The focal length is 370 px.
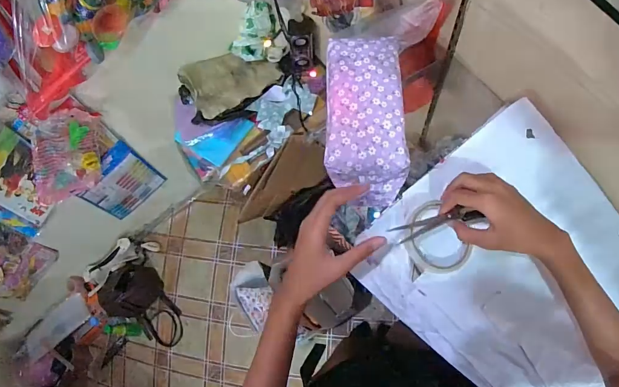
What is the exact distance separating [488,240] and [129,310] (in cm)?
154.8

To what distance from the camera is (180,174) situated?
159.5 centimetres

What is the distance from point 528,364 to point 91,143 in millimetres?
1103

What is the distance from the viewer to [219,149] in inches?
39.09

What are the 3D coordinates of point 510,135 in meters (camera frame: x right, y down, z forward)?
(0.275, -0.082, 0.456)

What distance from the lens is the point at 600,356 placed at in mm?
308

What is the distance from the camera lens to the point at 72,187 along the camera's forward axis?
96.4cm

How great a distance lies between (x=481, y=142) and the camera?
468mm

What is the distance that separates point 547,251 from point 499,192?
0.086m

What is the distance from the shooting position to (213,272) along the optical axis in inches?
59.18

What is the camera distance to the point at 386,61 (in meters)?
0.485

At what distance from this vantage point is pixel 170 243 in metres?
1.550

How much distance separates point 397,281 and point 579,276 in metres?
0.221

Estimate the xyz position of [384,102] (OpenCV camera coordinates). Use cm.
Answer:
(9.4, -11.7, 46.1)

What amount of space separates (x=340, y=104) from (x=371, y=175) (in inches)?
3.93

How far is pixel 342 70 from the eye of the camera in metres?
0.485

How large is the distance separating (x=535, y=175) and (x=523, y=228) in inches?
5.75

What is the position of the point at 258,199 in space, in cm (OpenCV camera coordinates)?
(-15.6, 1.6, 111.5)
